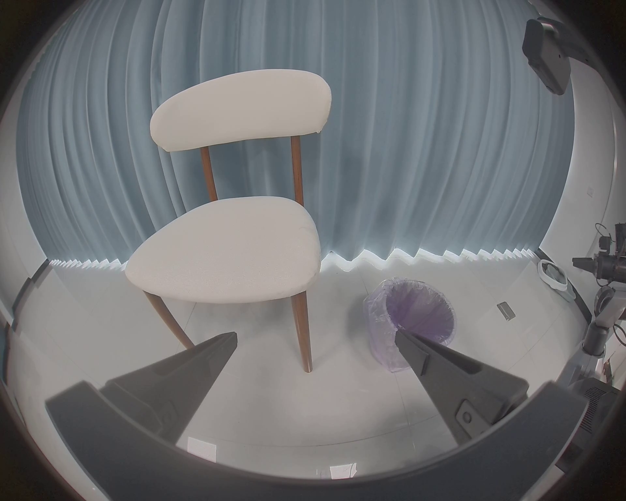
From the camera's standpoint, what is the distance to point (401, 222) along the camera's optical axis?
79.5 cm

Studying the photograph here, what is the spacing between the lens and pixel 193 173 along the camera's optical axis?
0.54m

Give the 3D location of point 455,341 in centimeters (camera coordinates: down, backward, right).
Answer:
(38.4, -52.5, 60.5)

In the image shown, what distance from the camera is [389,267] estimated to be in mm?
921

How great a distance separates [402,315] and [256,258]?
1.852 ft

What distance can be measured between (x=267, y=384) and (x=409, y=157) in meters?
1.05

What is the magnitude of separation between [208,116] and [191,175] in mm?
315

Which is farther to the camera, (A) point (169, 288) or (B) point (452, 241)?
(B) point (452, 241)

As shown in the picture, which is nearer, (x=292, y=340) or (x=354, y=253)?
(x=292, y=340)

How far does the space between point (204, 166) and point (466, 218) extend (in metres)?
1.27

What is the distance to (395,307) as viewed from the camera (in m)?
0.54

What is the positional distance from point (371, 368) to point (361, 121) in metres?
0.90

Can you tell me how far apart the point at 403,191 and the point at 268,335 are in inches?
34.46

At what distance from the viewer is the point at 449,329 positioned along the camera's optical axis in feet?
1.24

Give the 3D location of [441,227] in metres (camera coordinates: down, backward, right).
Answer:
(-0.147, -0.877, 0.791)

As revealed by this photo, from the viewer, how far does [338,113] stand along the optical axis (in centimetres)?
52.2

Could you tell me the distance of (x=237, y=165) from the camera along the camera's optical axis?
591mm

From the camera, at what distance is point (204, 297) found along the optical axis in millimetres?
248

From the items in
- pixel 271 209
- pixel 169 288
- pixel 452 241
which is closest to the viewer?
pixel 169 288

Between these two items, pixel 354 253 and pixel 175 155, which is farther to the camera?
pixel 354 253

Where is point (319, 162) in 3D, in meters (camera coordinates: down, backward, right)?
(-0.364, -0.642, 0.026)

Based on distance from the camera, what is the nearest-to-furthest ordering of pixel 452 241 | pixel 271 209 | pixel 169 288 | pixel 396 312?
1. pixel 169 288
2. pixel 271 209
3. pixel 396 312
4. pixel 452 241

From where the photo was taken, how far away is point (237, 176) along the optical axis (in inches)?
24.20
